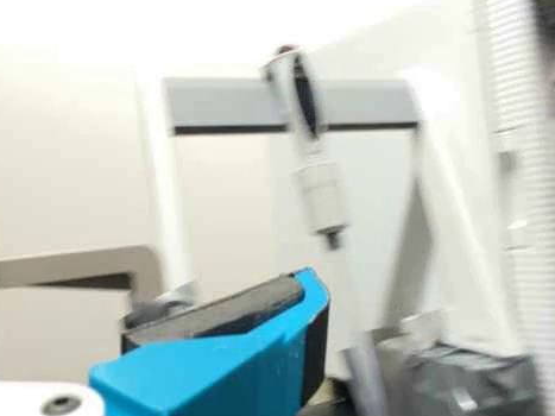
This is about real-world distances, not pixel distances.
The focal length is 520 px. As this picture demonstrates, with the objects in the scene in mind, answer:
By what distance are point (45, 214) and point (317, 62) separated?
61.8 centimetres

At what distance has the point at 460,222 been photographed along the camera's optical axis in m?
0.48

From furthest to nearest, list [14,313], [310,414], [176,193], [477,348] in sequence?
[14,313] → [310,414] → [477,348] → [176,193]

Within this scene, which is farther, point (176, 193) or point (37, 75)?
point (37, 75)

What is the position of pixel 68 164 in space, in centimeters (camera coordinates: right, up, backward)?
(-40.9, 8.5, -100.0)

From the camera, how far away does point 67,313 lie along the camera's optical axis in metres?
1.02

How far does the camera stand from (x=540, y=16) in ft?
1.67

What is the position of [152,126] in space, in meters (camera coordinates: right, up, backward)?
(-0.103, 0.067, -0.423)

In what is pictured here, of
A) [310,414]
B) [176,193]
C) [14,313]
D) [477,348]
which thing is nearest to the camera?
[176,193]

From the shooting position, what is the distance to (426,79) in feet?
1.80

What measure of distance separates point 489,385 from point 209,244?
759 mm

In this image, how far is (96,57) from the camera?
3.396 ft

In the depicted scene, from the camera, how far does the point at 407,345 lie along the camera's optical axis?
0.51m

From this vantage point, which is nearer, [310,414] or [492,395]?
[492,395]

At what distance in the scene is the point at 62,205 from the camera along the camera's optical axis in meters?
0.99

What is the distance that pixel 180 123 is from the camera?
1.461 ft

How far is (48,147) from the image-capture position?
3.247 feet

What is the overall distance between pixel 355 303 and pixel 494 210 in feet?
0.66

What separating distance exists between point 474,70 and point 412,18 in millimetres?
94

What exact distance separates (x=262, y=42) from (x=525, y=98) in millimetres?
725

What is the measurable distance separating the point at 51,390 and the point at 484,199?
1.652ft

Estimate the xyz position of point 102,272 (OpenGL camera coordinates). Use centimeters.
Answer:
(-12.5, -4.6, -36.5)

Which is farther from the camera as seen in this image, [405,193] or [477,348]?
[405,193]
